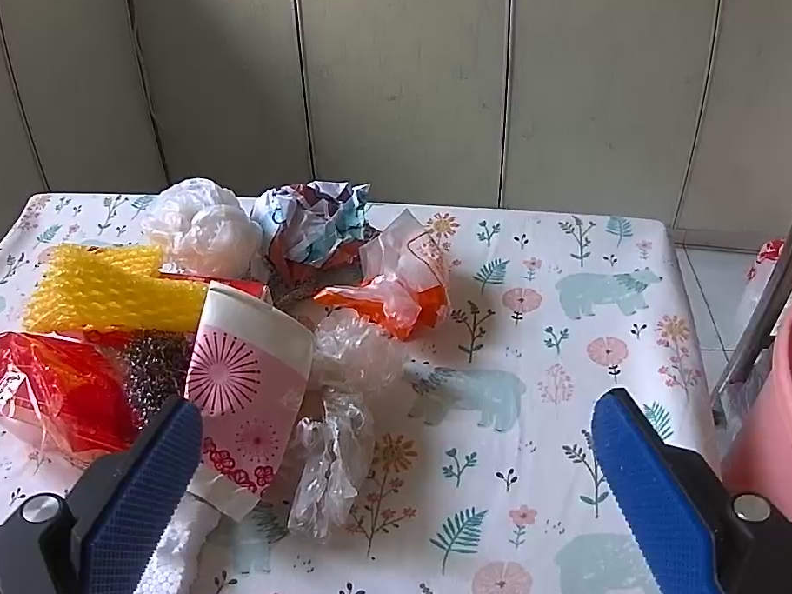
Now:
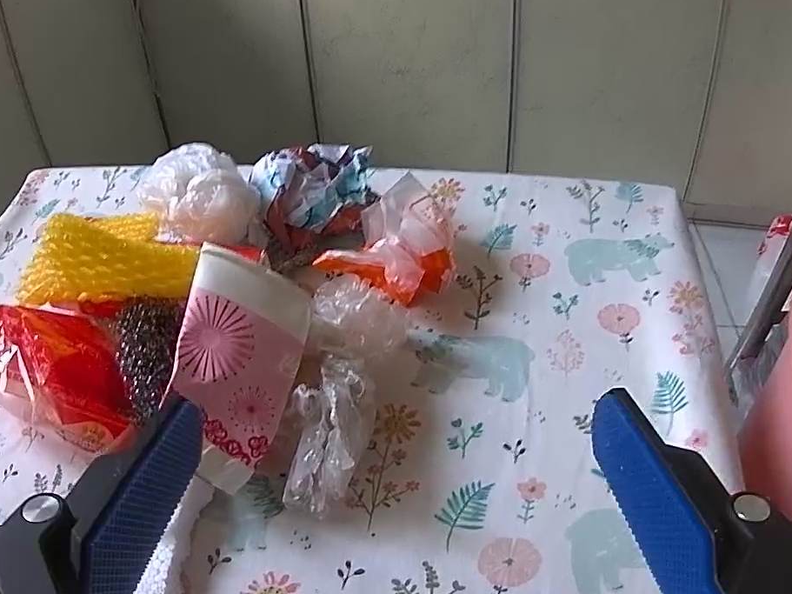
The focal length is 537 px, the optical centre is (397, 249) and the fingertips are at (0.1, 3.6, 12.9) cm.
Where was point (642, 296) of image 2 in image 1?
[630, 329]
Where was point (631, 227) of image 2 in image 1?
[620, 261]
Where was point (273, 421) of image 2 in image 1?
[277, 452]
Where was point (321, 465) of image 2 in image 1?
[325, 494]
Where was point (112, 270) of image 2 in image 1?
[122, 306]
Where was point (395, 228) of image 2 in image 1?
[392, 265]
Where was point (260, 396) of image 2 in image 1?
[265, 428]
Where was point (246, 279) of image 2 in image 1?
[252, 316]
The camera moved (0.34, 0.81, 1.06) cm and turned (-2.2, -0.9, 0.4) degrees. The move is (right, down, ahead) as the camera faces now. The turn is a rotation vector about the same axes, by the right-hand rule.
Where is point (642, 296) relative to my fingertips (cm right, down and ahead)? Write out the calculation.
In image 1: (630, 329)
Lens distortion: too large to triangulate
Depth by eye: about 27.2 cm
Right of the camera: about 13.4 cm
Down from the camera: about 2.5 cm
Offset = (right, down, depth) - fingertips = (13.4, 2.5, 27.2) - (0.1, 3.6, 12.9) = (13.3, -1.1, 14.3) cm
Would the fingertips close on that exact spot? no
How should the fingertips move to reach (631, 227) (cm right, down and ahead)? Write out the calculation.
In image 1: (620, 261)
Lens distortion: too large to triangulate
Depth by eye: about 31.4 cm
Right of the camera: about 14.7 cm
Down from the camera: about -1.4 cm
Offset = (right, down, depth) - fingertips = (14.7, -1.4, 31.4) - (0.1, 3.6, 12.9) = (14.6, -5.0, 18.5) cm
Would the fingertips close on that exact spot? no
